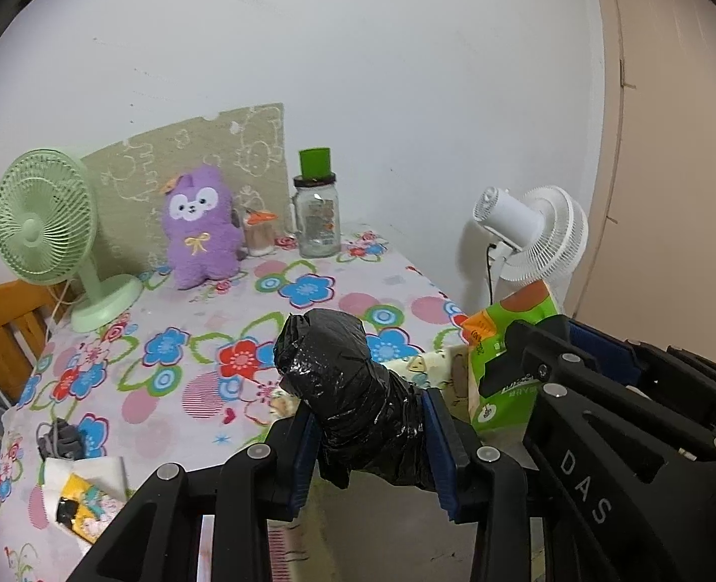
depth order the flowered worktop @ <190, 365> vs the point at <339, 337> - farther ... flowered worktop @ <190, 365>
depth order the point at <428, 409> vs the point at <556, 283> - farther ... point at <556, 283>
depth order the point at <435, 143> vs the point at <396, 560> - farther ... point at <435, 143>
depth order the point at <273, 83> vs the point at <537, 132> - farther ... point at <537, 132>
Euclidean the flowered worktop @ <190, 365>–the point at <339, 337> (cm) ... 30
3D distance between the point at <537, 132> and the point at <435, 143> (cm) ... 37
